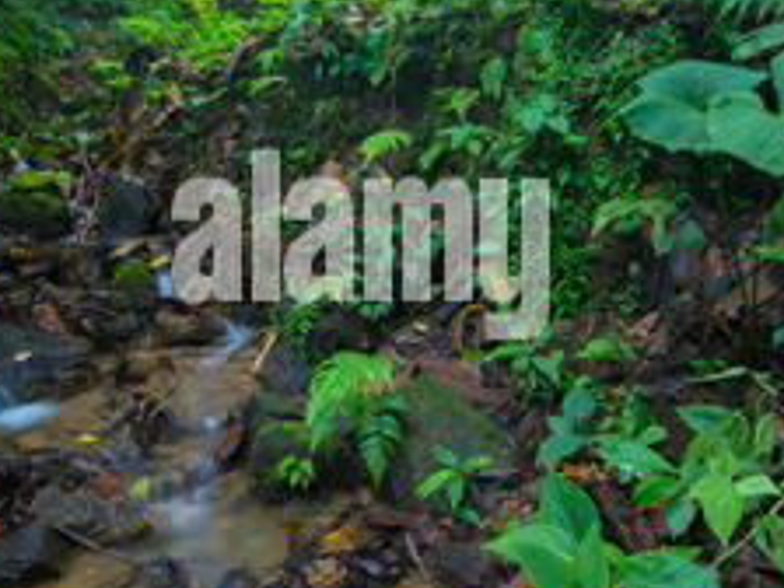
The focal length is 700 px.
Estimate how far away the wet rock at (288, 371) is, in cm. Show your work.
Edge pixels: (285, 341), (268, 390)
Physical size ≈ 30.3 cm
Size in pixels = √((285 − 268)² + (390 − 341)²) = 52 px
Distance from the camera = focal length × physical size / size in pixels = 700 × 30.3 / 52 = 407.9 cm
